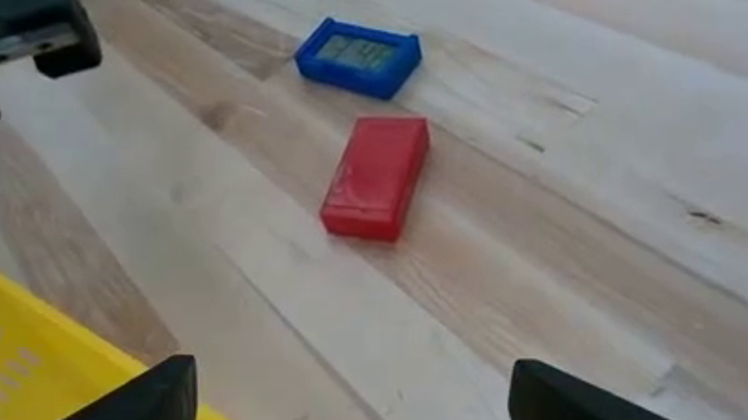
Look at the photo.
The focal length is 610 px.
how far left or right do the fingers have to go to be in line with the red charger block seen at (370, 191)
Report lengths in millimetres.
Probably 22 mm right.
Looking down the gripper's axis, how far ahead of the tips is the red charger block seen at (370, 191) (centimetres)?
Around 17.4 cm to go.
